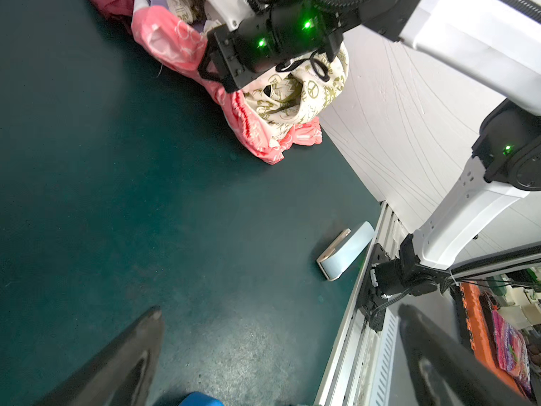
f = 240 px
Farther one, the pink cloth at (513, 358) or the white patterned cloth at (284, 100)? the pink cloth
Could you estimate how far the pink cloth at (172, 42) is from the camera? roughly 34.4 centimeters
